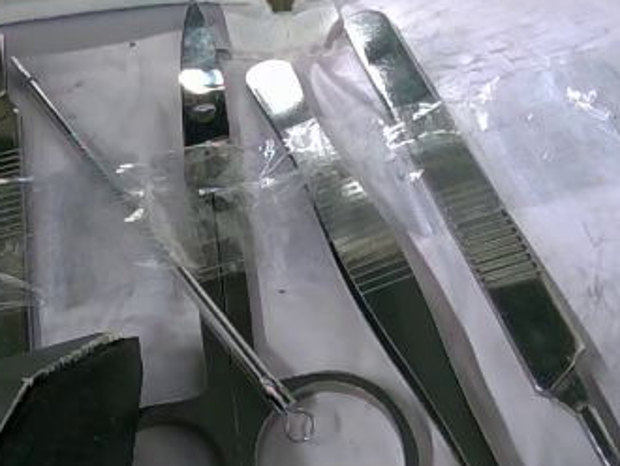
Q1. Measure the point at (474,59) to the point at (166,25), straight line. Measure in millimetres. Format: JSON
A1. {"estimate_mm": 73}

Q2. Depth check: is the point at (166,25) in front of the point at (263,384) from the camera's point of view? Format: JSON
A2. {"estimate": false}

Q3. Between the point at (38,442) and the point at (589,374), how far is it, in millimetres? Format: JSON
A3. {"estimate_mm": 76}

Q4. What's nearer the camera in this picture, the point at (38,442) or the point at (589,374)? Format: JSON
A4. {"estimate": "point at (38,442)"}

